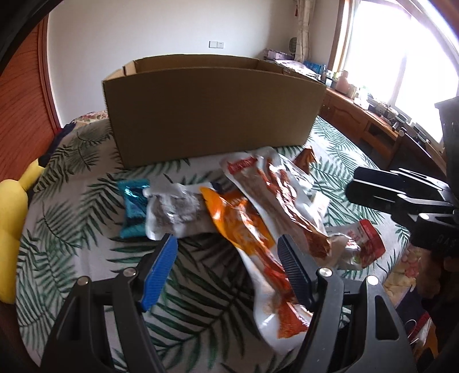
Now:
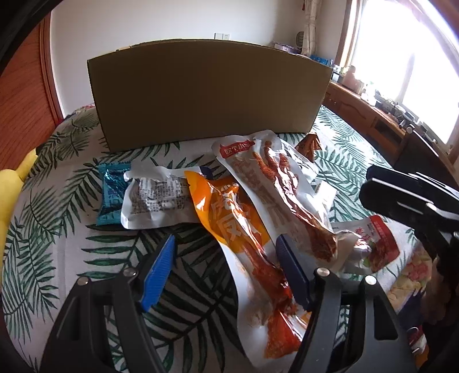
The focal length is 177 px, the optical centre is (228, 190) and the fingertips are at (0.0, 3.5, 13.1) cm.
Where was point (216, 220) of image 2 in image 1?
[231, 229]
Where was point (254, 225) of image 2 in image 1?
[261, 232]
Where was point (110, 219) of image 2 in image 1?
[134, 232]
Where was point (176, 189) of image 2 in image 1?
[195, 204]
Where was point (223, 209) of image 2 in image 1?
[236, 220]
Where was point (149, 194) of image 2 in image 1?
[170, 208]
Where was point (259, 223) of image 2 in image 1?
[266, 230]
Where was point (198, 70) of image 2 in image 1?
[206, 94]
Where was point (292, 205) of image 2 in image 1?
[292, 214]
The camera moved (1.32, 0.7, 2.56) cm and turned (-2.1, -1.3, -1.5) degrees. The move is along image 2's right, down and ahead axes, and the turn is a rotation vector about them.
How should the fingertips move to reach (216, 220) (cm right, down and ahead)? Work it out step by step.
In image 1: (231, 229)
Lens distortion: small
Corrected for the turn = (231, 229) rotated by (2.1, 1.3, 1.5) degrees = (234, 222)
Shift in x = 234 - 216 = 18 px
Pixels from centre = 234 - 228 = 6 px
Depth = (focal length * move right - pixels from centre * move ahead) / shift = (177 * 1.32 - 6 * 2.56) / 18 = (233.64 - 15.36) / 18 = 218.28 / 18 = 12.1 cm
Right of the camera = (x - centre x) * depth / focal length = (216 - 228) * 12.1 / 177 = -0.8 cm
Down from the camera = (y - centre y) * depth / focal length = (220 - 190) * 12.1 / 177 = 2.1 cm
From the fingertips = (right, down, depth) - fingertips = (-0.8, 2.1, 12.1) - (0.0, 3.5, 13.1) = (-0.8, -1.4, -1.0) cm
Is that point where the fingertips would close? maybe
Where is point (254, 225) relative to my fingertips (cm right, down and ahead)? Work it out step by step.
In image 1: (261, 232)
Lens distortion: too large to triangulate
Depth by eye ~ 12.9 cm
Right of the camera = (x - centre x) * depth / focal length = (254 - 228) * 12.9 / 177 = 1.9 cm
Down from the camera = (y - centre y) * depth / focal length = (225 - 190) * 12.9 / 177 = 2.6 cm
From the fingertips = (right, down, depth) - fingertips = (1.9, 2.6, 12.9) - (0.0, 3.5, 13.1) = (1.9, -0.9, -0.2) cm
Is that point where the fingertips would close? yes
